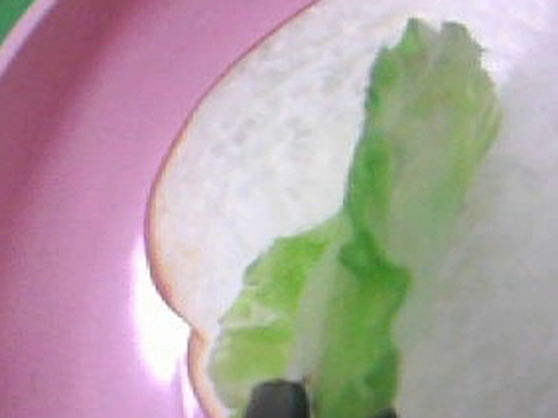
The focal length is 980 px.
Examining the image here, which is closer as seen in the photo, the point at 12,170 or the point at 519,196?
the point at 519,196

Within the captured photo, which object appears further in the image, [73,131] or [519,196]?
[73,131]

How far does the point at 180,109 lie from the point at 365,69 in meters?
0.038

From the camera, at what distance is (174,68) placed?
19.1 centimetres

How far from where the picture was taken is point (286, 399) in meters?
0.111

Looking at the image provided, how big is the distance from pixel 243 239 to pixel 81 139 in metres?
0.041

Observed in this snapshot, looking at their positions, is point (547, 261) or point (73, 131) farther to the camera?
point (73, 131)

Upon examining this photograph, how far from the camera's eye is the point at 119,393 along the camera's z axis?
7.38 inches

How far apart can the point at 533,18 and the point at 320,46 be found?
0.038m

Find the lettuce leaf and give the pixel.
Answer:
(371, 237)

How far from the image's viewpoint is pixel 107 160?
19.1 centimetres

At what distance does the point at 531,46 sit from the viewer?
169 mm

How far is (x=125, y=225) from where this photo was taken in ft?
0.623

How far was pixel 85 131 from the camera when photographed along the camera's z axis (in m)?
0.190

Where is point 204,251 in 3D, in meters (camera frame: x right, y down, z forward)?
(-0.013, 0.007, 0.173)

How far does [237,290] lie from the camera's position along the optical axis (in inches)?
6.64

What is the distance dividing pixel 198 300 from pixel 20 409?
0.042 metres

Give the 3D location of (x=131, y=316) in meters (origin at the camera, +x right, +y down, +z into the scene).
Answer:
(-0.028, 0.020, 0.189)
